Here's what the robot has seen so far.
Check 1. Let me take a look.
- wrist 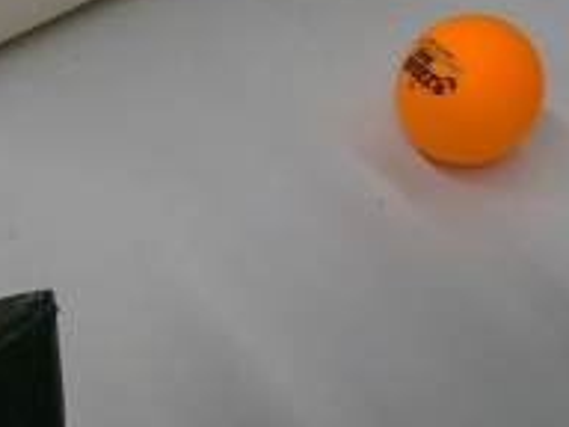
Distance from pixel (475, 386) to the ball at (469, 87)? 7cm
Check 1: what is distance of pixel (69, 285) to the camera 17cm
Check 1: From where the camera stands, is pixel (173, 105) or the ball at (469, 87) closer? The ball at (469, 87)
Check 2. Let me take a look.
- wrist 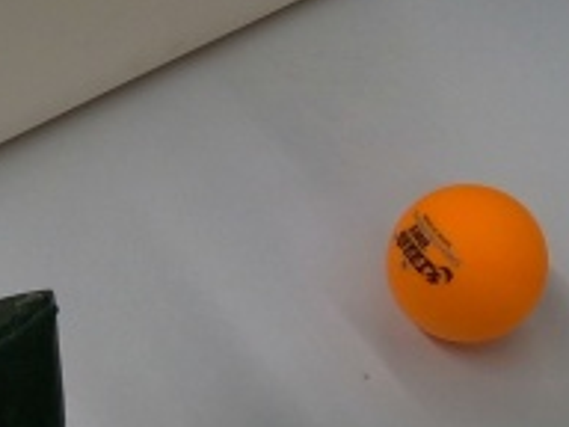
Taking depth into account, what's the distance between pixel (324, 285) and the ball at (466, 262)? 5cm
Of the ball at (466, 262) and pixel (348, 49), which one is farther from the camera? Pixel (348, 49)
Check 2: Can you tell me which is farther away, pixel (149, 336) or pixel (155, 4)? Pixel (155, 4)
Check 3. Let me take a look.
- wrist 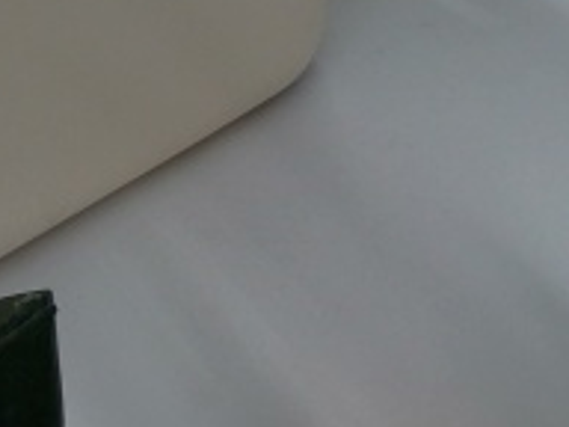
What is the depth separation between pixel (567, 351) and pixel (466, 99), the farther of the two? 6cm
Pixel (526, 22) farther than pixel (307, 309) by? 7cm
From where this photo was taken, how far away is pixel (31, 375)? 7cm
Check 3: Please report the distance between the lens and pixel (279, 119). 22cm
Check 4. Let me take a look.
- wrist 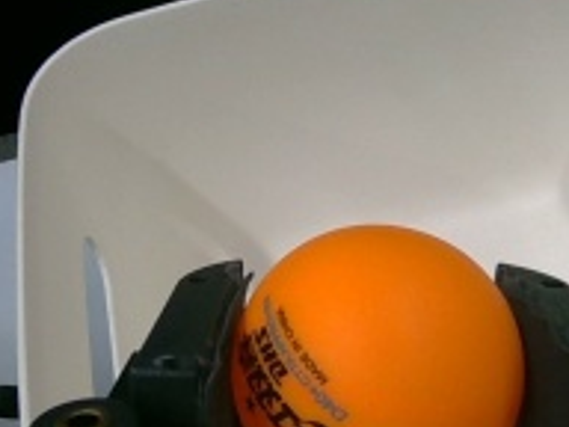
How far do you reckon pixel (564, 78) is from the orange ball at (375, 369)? 25cm
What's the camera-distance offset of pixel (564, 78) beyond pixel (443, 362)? 21cm
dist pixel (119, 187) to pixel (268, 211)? 8cm
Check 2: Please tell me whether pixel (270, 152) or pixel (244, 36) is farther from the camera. Pixel (244, 36)
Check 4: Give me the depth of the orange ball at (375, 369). 6cm
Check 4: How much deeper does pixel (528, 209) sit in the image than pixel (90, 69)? 11cm
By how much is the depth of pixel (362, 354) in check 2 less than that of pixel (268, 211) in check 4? 12cm
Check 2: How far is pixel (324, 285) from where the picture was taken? 18cm
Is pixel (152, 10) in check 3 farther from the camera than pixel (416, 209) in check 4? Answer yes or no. No
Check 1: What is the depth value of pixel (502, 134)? 17cm
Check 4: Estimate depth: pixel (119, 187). 24cm
